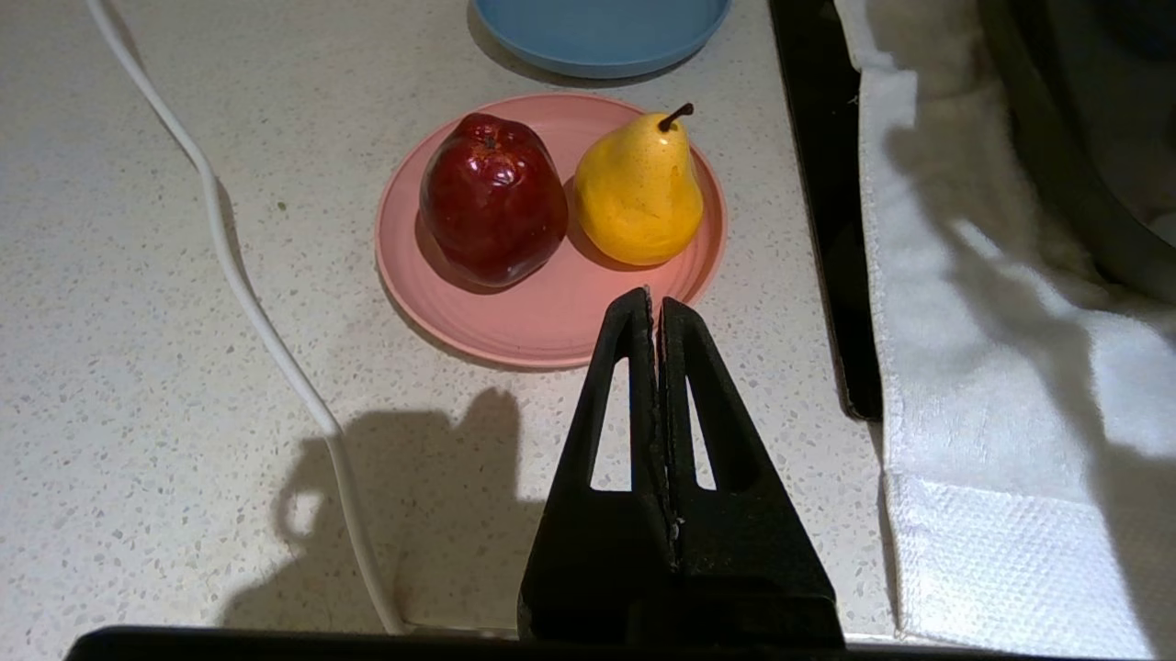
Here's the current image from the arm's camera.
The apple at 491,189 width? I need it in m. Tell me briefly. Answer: Just about 0.065 meters.
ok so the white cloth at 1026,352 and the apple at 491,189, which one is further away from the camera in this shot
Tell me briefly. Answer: The white cloth.
